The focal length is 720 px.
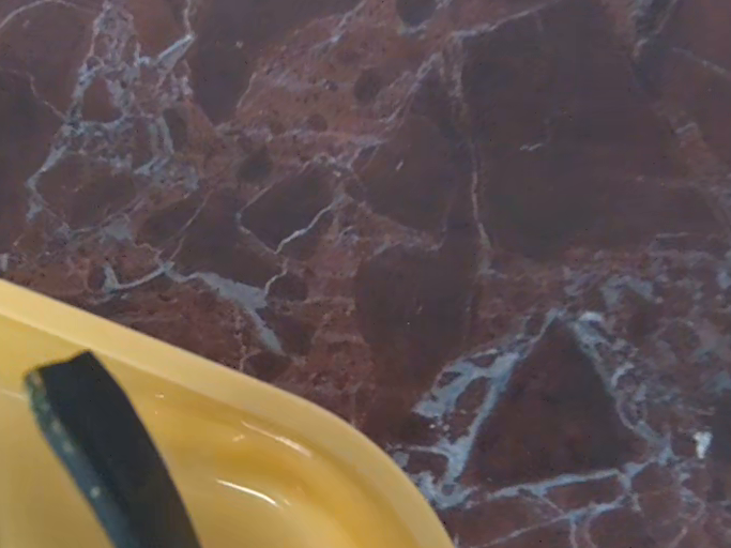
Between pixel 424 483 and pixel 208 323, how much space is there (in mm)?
69

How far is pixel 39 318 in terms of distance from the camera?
0.119 meters

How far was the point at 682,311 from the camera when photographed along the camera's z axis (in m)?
0.212

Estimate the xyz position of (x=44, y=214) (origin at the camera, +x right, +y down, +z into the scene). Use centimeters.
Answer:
(-8.9, -1.5, 19.0)

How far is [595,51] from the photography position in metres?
0.226

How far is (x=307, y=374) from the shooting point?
0.191 metres

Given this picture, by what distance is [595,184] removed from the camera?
21.7 centimetres

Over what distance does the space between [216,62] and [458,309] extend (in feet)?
0.303

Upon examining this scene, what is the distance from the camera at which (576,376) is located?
203mm

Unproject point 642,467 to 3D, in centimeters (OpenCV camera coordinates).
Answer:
(6.9, 4.8, 20.0)

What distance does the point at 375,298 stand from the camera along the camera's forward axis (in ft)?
0.655

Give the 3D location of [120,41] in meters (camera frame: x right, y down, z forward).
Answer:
(-0.071, -0.060, 0.206)

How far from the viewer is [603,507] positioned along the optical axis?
196mm

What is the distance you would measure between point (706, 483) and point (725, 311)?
4.3 cm

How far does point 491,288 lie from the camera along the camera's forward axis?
205 millimetres

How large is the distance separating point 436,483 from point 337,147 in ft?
0.291
